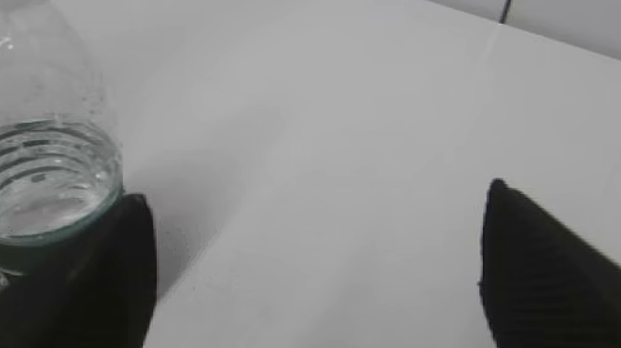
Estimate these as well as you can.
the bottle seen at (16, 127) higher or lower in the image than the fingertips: Higher.
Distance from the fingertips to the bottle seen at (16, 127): 12.9 centimetres.
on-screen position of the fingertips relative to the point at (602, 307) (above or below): Above.
